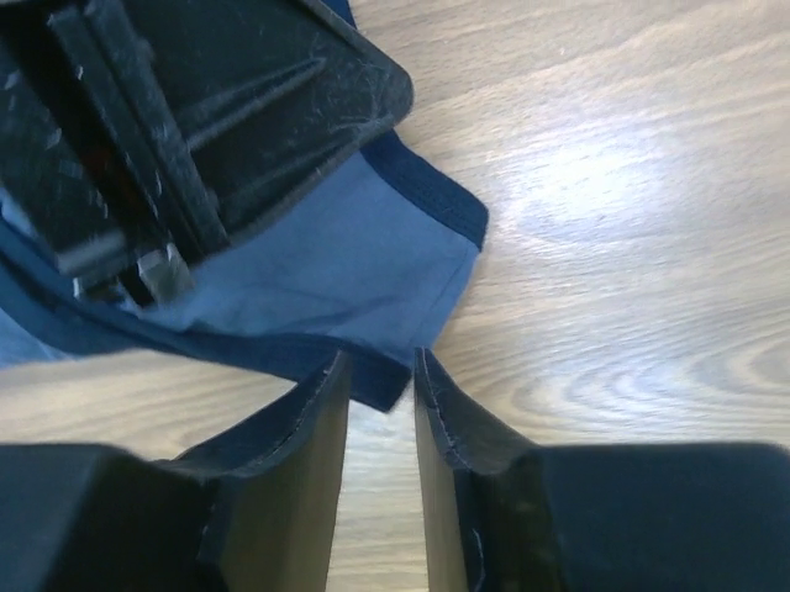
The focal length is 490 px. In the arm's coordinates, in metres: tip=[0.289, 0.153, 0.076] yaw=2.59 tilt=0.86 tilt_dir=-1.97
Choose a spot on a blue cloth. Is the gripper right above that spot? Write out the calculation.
Blue cloth: at (361, 271)
Spot straight below the gripper: (402, 347)
Offset right in the image ≈ -0.015 m
Offset up in the image ≈ 0.030 m
Image right, in the arm's axes = (cos(yaw), sin(yaw)) = (cos(2.59), sin(2.59)) = (-0.852, 0.524)
Image up, in the arm's axes = (-sin(yaw), cos(yaw)) = (-0.524, -0.852)
Move = offset right · image right + offset up · image up = -0.015 · (-0.852, 0.524) + 0.030 · (-0.524, -0.852) = (-0.003, -0.033) m
Goal = tip + move = (0.289, 0.153) + (-0.003, -0.033) = (0.286, 0.120) m
Distance to move = √((-0.003)² + (-0.033)²) = 0.033 m
Lined up (within 0.02 m)? 0.033 ≥ 0.02, so no
